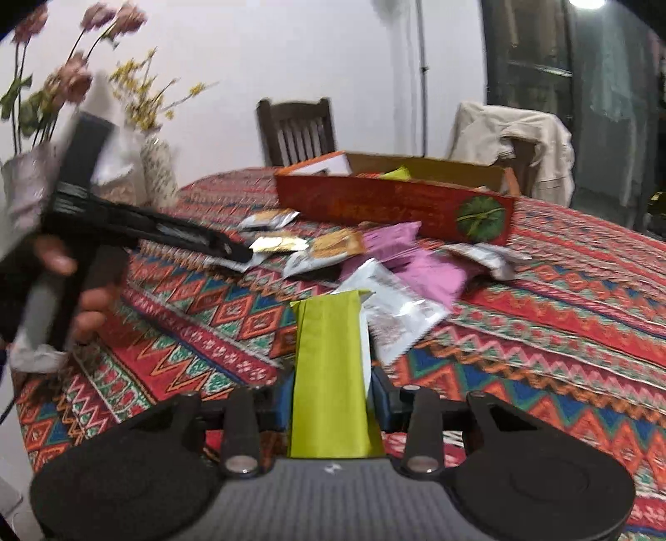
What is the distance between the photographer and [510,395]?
0.533 feet

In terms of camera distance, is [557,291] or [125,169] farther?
[125,169]

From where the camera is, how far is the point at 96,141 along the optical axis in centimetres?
14.9

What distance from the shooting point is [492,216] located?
1.004 ft

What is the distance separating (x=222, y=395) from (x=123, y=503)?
15.0cm

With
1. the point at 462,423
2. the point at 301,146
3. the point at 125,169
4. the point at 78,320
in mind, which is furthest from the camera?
the point at 301,146

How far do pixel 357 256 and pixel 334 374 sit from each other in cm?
16.6

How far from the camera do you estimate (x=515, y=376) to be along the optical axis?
0.175 metres

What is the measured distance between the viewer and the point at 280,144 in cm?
96.6

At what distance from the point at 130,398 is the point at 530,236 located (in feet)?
1.574

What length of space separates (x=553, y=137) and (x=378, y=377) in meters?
1.266

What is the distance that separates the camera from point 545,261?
300 millimetres

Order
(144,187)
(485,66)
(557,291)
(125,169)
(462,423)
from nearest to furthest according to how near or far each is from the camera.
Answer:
(462,423) < (557,291) < (125,169) < (144,187) < (485,66)

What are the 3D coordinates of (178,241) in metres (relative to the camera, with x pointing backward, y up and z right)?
(-0.194, 0.041, -0.108)

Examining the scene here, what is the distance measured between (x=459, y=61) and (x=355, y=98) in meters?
0.733

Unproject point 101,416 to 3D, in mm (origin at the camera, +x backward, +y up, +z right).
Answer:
(-161, -81, -163)

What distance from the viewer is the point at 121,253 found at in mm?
179

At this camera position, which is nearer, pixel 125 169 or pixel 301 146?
pixel 125 169

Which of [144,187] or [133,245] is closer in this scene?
[133,245]

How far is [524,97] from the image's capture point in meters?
1.694

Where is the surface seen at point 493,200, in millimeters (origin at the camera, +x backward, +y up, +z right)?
(-296, 110, 175)

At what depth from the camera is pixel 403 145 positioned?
1.802 metres

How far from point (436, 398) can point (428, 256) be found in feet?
0.667
